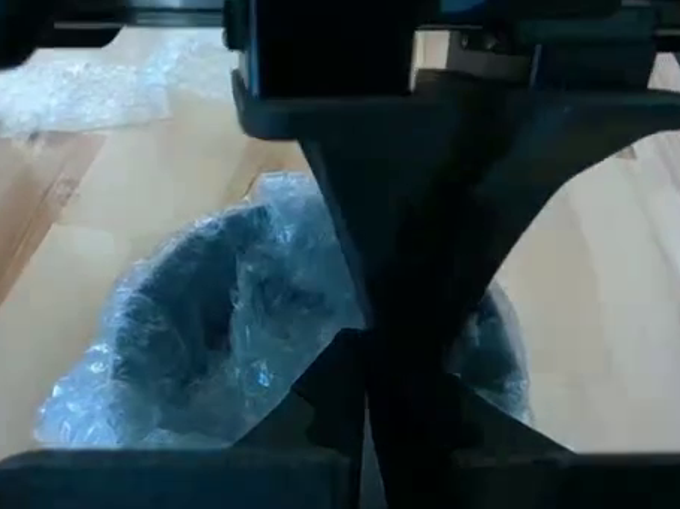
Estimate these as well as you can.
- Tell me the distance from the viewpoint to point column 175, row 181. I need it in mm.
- About 242 millimetres.
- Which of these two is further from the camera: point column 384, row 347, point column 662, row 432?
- I think point column 662, row 432.
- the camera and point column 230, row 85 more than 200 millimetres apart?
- Yes.
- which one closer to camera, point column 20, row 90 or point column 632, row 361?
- Point column 632, row 361 is closer.
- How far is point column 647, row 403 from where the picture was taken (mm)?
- It's 187 millimetres away.
